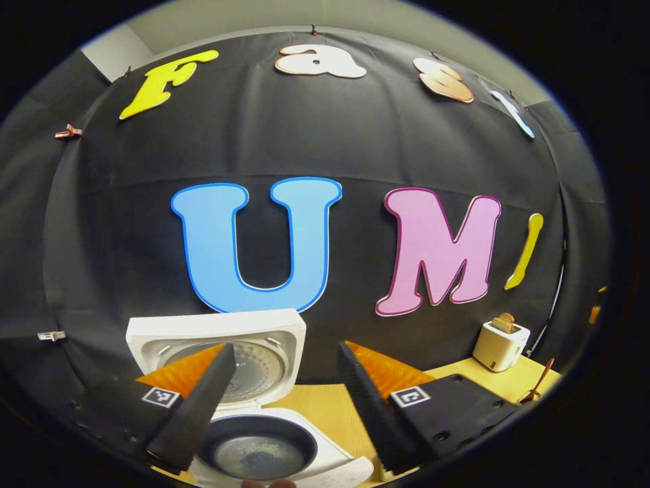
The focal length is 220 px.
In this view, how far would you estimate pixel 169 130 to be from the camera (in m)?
0.33

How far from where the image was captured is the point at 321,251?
40.0 cm

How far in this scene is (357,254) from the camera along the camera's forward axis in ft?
1.36

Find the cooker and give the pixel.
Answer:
[259,444]

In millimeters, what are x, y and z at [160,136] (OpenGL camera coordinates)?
(-348, 283, -322)

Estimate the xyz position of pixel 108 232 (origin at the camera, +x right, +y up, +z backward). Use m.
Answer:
(-0.510, 0.038, -0.323)

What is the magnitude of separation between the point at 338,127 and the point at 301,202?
0.646 ft

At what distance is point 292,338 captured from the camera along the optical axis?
0.889ft

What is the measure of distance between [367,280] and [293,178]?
0.27 meters

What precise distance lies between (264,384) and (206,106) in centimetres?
63.7

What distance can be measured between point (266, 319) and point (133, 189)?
0.43 m

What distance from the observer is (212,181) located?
1.164 feet

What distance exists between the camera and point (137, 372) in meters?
0.35

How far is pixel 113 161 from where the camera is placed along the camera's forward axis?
0.985ft

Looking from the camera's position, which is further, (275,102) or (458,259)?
(458,259)

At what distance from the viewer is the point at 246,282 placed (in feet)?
1.27

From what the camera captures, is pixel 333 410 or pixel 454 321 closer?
pixel 333 410

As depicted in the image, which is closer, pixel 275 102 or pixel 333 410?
pixel 275 102
